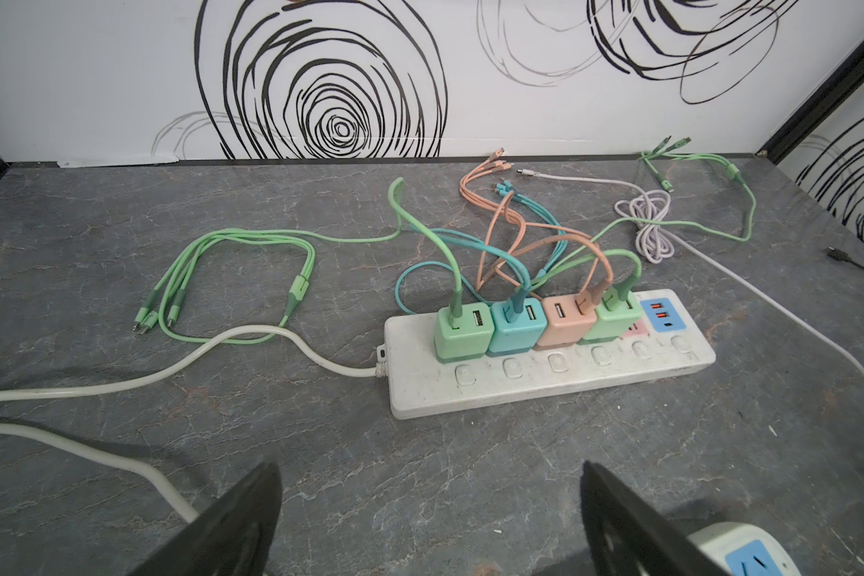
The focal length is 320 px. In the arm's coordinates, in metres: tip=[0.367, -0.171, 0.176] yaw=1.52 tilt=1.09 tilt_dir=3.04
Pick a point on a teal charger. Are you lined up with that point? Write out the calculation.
Teal charger: pixel (515, 337)
Where the gripper would land, going straight down: (404, 515)
Offset right in the image ≈ 0.078 m
Offset up in the image ≈ 0.104 m
Image right, in the arm's axes = (cos(yaw), sin(yaw)) = (cos(1.52), sin(1.52)) = (0.051, 0.999)
Image up, in the arm's axes = (-sin(yaw), cos(yaw)) = (-0.999, 0.051)
Move = offset right × image right + offset up × image up = 0.078 × (0.051, 0.999) + 0.104 × (-0.999, 0.051) = (-0.100, 0.083) m
New position = tip + move = (0.367, -0.171) + (-0.100, 0.083) = (0.267, -0.088) m
Distance to move = √((-0.100)² + 0.083²) = 0.130 m
Lined up (within 0.02 m)? 0.130 ≥ 0.02, so no
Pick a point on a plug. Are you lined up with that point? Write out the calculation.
Plug: pixel (464, 332)
Where the gripper would land, going straight down: (404, 515)
Offset right in the image ≈ 0.036 m
Offset up in the image ≈ 0.100 m
Image right, in the arm's axes = (cos(yaw), sin(yaw)) = (cos(1.52), sin(1.52)) = (0.051, 0.999)
Image up, in the arm's axes = (-sin(yaw), cos(yaw)) = (-0.999, 0.051)
Move = offset right × image right + offset up × image up = 0.036 × (0.051, 0.999) + 0.100 × (-0.999, 0.051) = (-0.098, 0.041) m
New position = tip + move = (0.367, -0.171) + (-0.098, 0.041) = (0.269, -0.130) m
Distance to move = √((-0.098)² + 0.041²) = 0.106 m
Lined up (within 0.02 m)? 0.106 ≥ 0.02, so no
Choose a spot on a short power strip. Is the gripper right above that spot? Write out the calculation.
Short power strip: pixel (432, 387)
Where the gripper would land, going straight down: (404, 515)
Offset right in the image ≈ 0.017 m
Offset up in the image ≈ 0.078 m
Image right, in the arm's axes = (cos(yaw), sin(yaw)) = (cos(1.52), sin(1.52)) = (0.051, 0.999)
Image up, in the arm's axes = (-sin(yaw), cos(yaw)) = (-0.999, 0.051)
Move = offset right × image right + offset up × image up = 0.017 × (0.051, 0.999) + 0.078 × (-0.999, 0.051) = (-0.077, 0.021) m
New position = tip + move = (0.367, -0.171) + (-0.077, 0.021) = (0.290, -0.150) m
Distance to move = √((-0.077)² + 0.021²) = 0.080 m
Lined up (within 0.02 m)? 0.080 ≥ 0.02, so no
